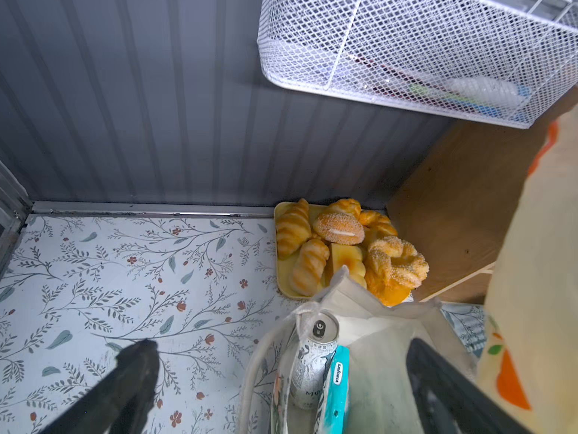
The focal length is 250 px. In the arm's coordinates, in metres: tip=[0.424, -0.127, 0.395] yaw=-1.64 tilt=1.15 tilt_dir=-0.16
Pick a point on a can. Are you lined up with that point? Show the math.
Can: pixel (319, 363)
Spot straight below the gripper: (225, 410)
Error right in the image ≈ 0.103 m
Error up in the image ≈ 0.038 m
Image right, in the arm's axes = (cos(yaw), sin(yaw)) = (cos(-1.64), sin(-1.64)) = (-0.069, -0.998)
Image up, in the arm's axes = (-sin(yaw), cos(yaw)) = (0.998, -0.069)
Move = error right × image right + error up × image up = 0.103 × (-0.069, -0.998) + 0.038 × (0.998, -0.069) = (0.031, -0.105) m
New position = tip + move = (0.424, -0.127) + (0.031, -0.105) = (0.455, -0.232) m
Length of the move = √(0.031² + (-0.105)²) = 0.109 m
Lined up (within 0.02 m)? 0.109 ≥ 0.02, so no
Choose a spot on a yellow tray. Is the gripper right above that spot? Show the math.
Yellow tray: pixel (284, 265)
Spot straight below the gripper: (225, 410)
Error right in the image ≈ 0.092 m
Error up in the image ≈ 0.228 m
Image right, in the arm's axes = (cos(yaw), sin(yaw)) = (cos(-1.64), sin(-1.64)) = (-0.069, -0.998)
Image up, in the arm's axes = (-sin(yaw), cos(yaw)) = (0.998, -0.069)
Move = error right × image right + error up × image up = 0.092 × (-0.069, -0.998) + 0.228 × (0.998, -0.069) = (0.221, -0.108) m
New position = tip + move = (0.424, -0.127) + (0.221, -0.108) = (0.645, -0.235) m
Length of the move = √(0.221² + (-0.108)²) = 0.246 m
Lined up (within 0.02 m)? 0.246 ≥ 0.02, so no
